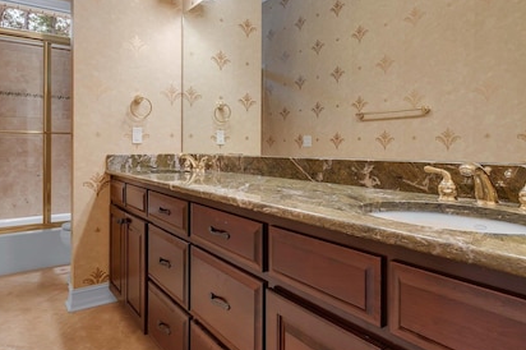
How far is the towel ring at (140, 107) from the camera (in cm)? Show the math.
Edge pixels: (139, 94), (139, 120)
Real span ≈ 16.5 cm
Span in the image = 120 − 94 = 26 px
Focal length ≈ 370 px
Depth = focal length × real span / span in the image = 370 × 16.5 / 26 = 234.8 cm
